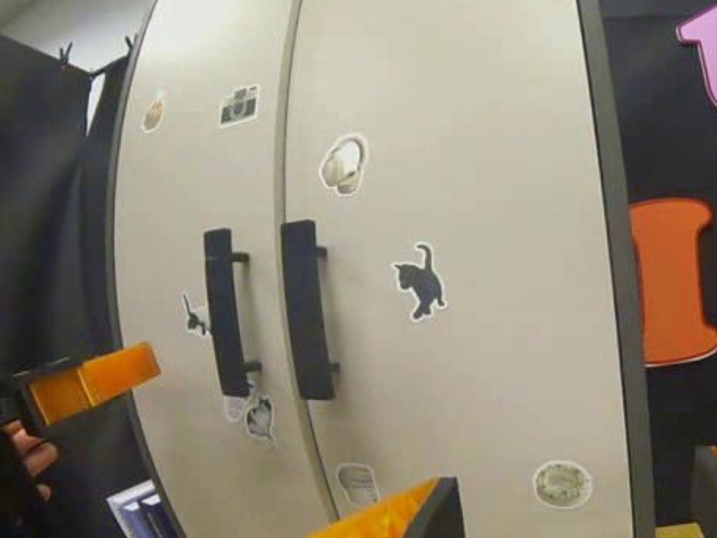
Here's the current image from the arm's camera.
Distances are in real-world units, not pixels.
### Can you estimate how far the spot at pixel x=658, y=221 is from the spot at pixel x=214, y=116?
71.5 cm

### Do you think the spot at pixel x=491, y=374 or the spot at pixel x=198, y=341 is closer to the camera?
the spot at pixel x=491, y=374

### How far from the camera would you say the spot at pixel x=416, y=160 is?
35.9 cm

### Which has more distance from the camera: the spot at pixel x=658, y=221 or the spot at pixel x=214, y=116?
the spot at pixel x=658, y=221

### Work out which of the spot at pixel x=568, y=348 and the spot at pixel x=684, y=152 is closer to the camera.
the spot at pixel x=568, y=348

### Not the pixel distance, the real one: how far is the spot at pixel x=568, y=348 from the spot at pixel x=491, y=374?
5.8 cm

